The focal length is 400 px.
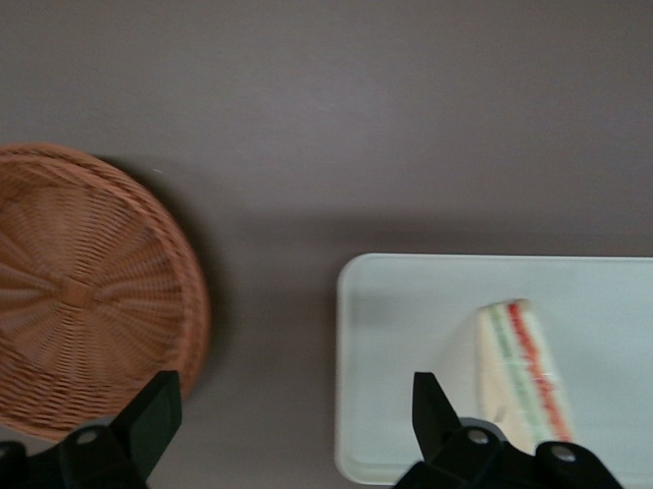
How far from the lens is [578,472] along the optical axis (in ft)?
0.291

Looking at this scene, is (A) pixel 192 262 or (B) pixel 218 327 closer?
(A) pixel 192 262

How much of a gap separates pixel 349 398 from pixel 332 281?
0.435ft

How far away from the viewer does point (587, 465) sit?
0.091 meters

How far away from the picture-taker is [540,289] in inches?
15.54

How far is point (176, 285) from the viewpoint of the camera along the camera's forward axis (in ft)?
1.297

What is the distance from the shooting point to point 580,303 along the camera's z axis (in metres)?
0.395

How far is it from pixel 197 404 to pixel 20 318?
0.206 metres

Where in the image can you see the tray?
(408, 295)

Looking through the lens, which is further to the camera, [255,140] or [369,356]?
[369,356]

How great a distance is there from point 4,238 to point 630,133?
0.613m

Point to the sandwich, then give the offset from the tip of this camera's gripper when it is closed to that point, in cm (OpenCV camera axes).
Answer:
[520,372], offset (18.4, 5.8, 19.0)

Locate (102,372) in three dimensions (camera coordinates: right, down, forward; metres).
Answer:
(-0.243, 0.132, 0.421)

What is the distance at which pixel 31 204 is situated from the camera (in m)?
0.388

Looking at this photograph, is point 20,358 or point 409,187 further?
point 20,358

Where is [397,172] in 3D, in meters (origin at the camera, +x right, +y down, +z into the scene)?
(0.065, -0.074, 0.378)

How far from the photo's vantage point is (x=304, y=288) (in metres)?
0.406

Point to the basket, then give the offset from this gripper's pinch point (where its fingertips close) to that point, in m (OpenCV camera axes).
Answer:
[81, 295], offset (-0.244, -0.005, 0.242)

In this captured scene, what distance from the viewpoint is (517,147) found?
36.9 cm

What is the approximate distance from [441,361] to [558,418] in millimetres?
118
